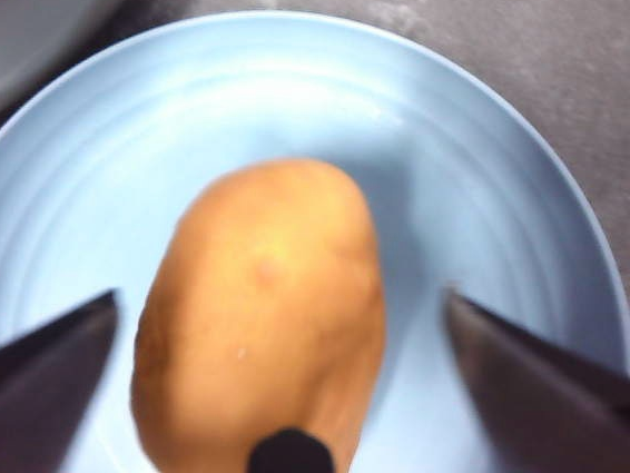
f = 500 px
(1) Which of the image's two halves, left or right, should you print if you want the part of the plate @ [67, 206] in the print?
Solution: left
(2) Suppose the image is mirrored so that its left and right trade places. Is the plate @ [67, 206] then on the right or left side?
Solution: right
